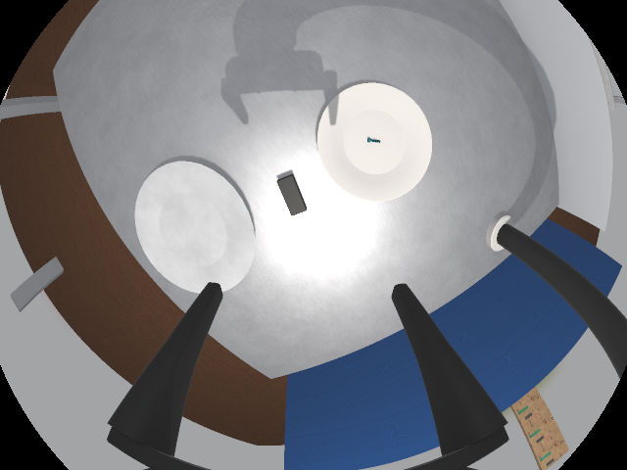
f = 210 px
- the plate at (374, 160) → the block at (292, 195) length: 13.6 cm
- the block at (292, 195) z distance from camera: 30.3 cm
- the spot at pixel (262, 79) distance to camera: 24.6 cm
- depth reading for the spot at pixel (262, 154): 29.3 cm
